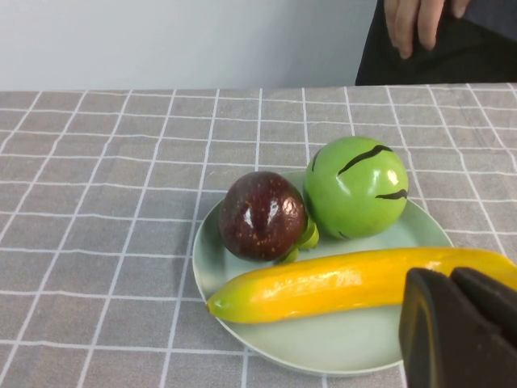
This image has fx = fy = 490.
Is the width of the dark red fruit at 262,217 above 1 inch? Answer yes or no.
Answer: yes
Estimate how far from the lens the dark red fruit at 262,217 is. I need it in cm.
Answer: 33.8 centimetres
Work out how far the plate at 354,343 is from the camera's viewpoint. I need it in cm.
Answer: 32.4 centimetres
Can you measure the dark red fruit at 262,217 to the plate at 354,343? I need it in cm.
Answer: 10.2 centimetres
